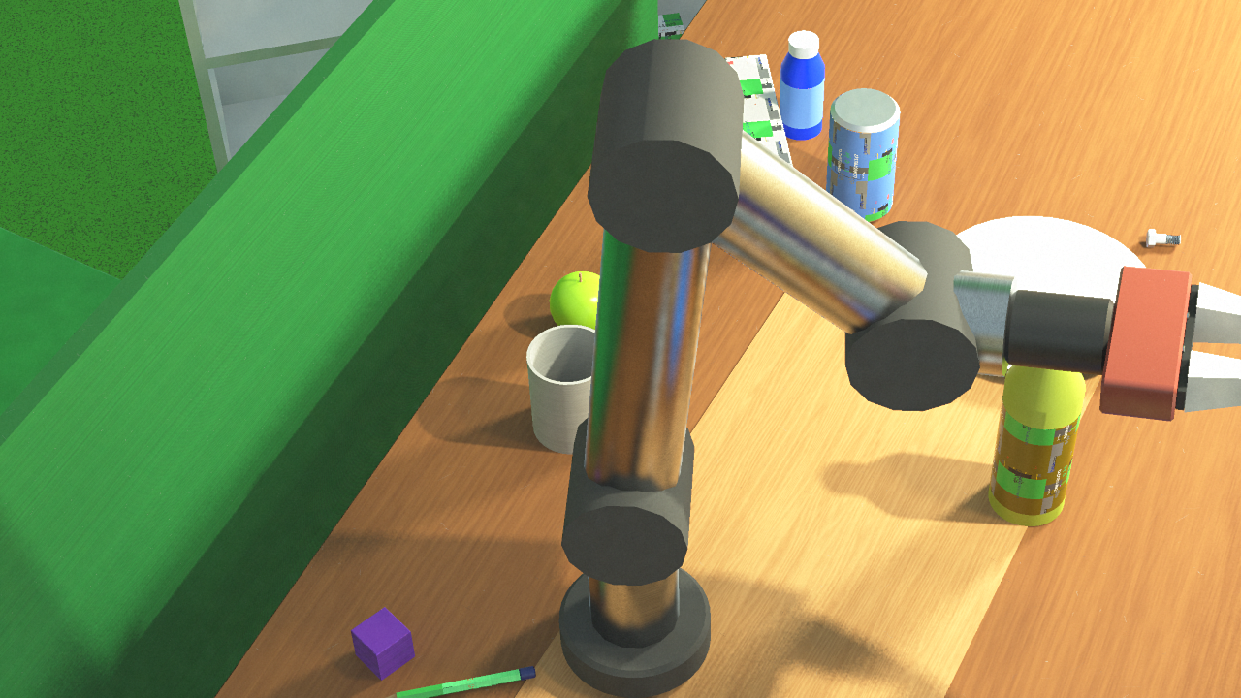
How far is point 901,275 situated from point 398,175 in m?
0.834

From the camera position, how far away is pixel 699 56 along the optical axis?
1263mm

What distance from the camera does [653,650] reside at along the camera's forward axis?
158.3cm

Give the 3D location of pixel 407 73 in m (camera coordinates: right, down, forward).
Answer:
(-0.215, -0.278, 2.033)

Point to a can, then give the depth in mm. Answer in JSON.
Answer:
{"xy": [863, 151], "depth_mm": 1914}

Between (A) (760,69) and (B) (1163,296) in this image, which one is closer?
(B) (1163,296)

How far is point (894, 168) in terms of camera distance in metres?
1.956

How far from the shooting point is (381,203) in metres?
2.059

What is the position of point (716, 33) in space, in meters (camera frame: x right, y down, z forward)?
(0.106, -0.346, 2.212)

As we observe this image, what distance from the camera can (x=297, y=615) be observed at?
1.665m

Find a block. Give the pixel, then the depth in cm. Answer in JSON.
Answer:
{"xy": [383, 643], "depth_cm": 160.0}

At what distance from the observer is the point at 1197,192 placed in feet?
6.564

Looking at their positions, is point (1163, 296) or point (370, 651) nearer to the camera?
point (1163, 296)

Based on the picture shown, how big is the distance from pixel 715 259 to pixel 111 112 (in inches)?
75.05

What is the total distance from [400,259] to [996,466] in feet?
2.411

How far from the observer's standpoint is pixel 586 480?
57.98 inches

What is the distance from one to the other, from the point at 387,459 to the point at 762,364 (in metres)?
0.353

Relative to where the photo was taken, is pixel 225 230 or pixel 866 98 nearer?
pixel 225 230

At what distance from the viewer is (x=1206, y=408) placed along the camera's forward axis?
1353 mm
